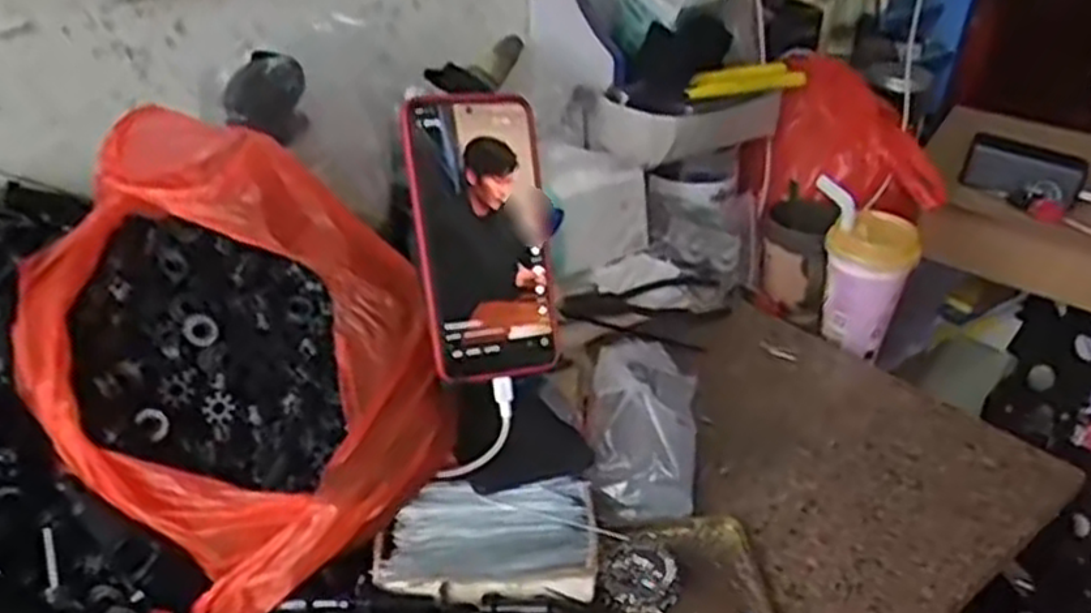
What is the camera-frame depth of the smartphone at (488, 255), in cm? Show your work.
Opposite edges: (464, 94), (504, 378)
Real span across the line of sight ≈ 17.0 cm
Span in pixels = sqrt((504 - 464)^2 + (378 - 94)^2) = 287 px
Focal length ≈ 890 px
Distance from the camera = focal length * real span / span in pixels = 890 * 17.0 / 287 = 52.7 cm
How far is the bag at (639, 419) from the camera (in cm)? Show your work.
Opposite edges: (641, 339), (639, 522)
Real span across the line of sight ≈ 12.5 cm
Span in pixels = sqrt((641 - 639)^2 + (522 - 339)^2) = 183 px
Distance from the camera = focal length * real span / span in pixels = 890 * 12.5 / 183 = 60.8 cm
